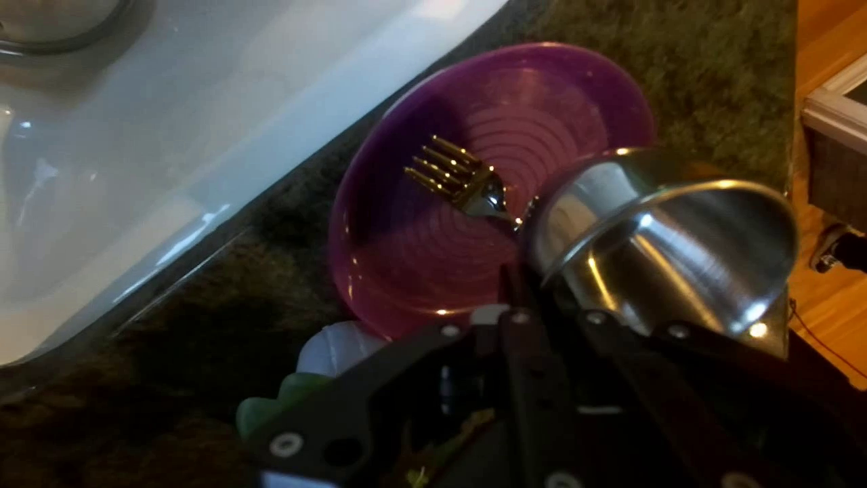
Q: What gripper opening do I need for the fork at (467, 183)?
(A) 0.055 meters
(B) 0.027 meters
A: B
Q: Give the true size of the fork at (467, 183) along its longest axis.
(A) 0.119 meters
(B) 0.056 meters
(C) 0.536 meters
(D) 0.252 meters
A: B
Q: What's the camera depth reading for the purple lid at (420, 251)?
(A) 0.279 meters
(B) 0.130 meters
A: A
Q: what is distance of the fork at (467, 183) to the camera
(A) 0.251 meters
(B) 0.399 meters
(C) 0.158 meters
(D) 0.633 meters
A: A
Q: How far from the camera would you say the silver bowl at (667, 238) is?
(A) 0.188 meters
(B) 0.304 meters
A: A
